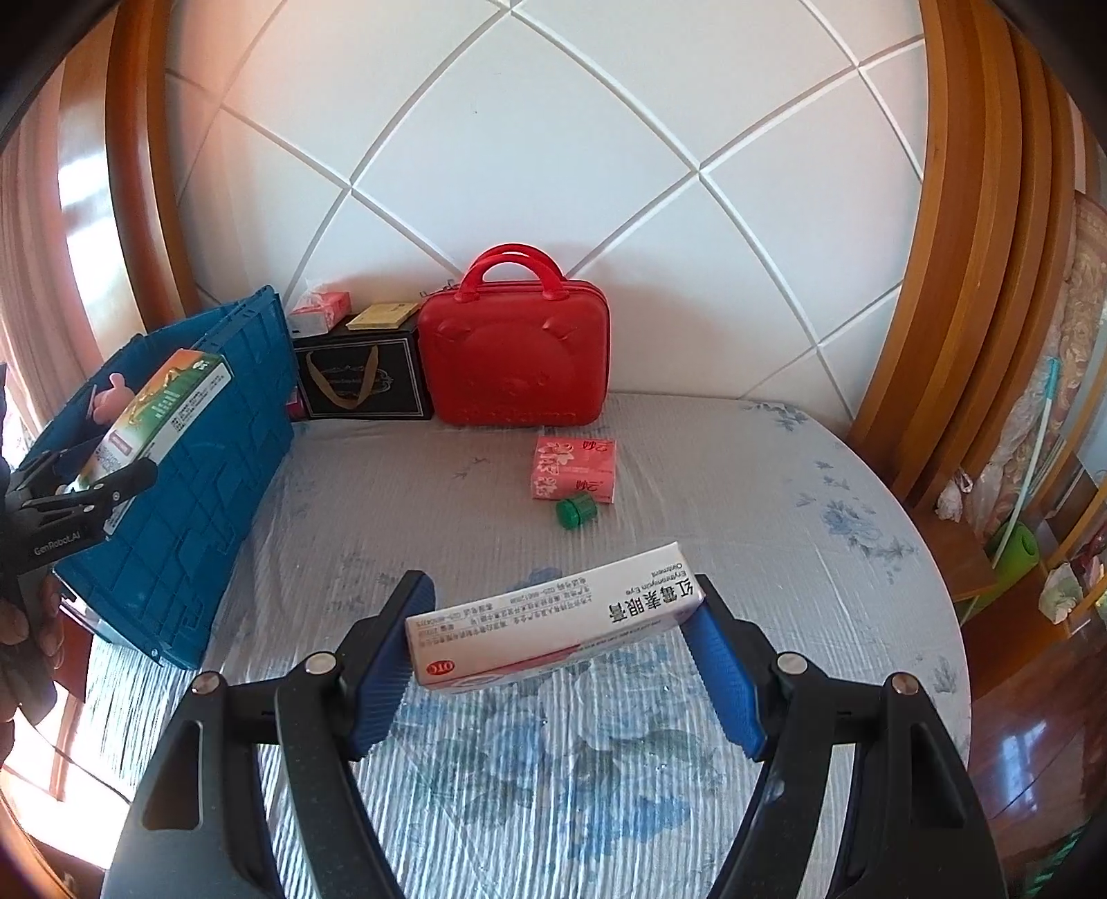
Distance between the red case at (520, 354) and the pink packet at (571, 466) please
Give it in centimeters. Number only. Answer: 18.2
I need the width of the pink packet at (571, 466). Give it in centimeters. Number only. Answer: 11.4
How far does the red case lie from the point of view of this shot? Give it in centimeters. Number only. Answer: 61.0
